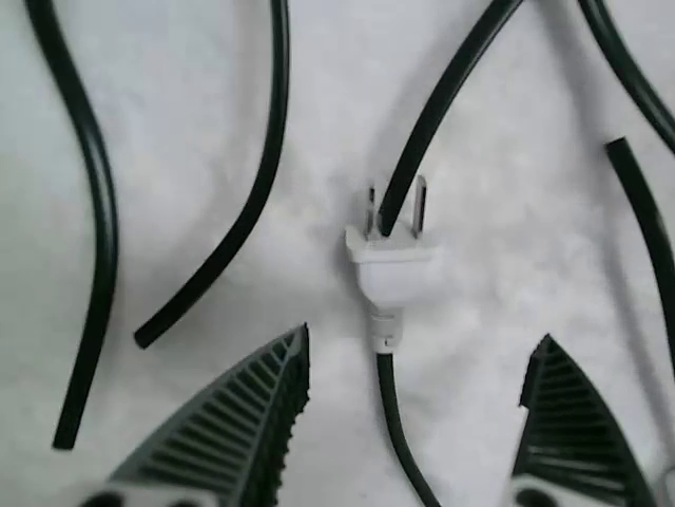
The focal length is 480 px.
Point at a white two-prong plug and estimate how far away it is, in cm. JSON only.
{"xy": [394, 266], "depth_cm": 12.1}
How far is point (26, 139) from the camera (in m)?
0.112
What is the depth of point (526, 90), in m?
0.115
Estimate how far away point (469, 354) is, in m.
0.150
